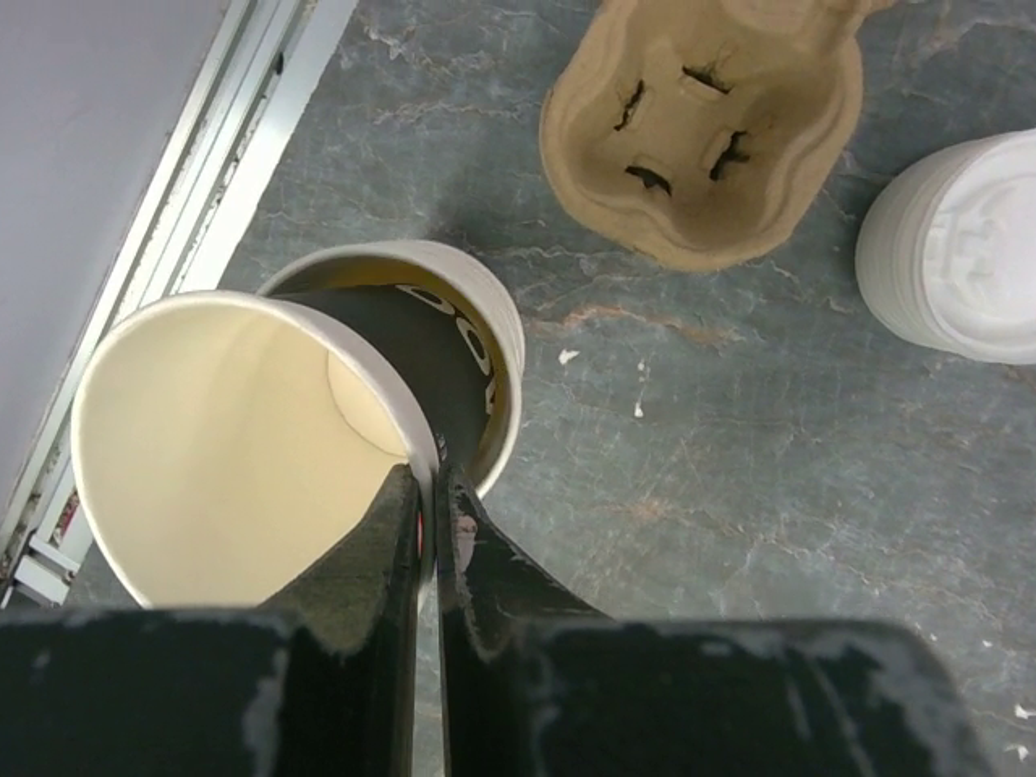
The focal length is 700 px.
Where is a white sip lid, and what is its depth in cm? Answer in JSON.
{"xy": [1019, 235], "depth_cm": 27.3}
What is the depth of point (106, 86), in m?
0.342
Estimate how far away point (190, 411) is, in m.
0.182
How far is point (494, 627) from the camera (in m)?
0.069
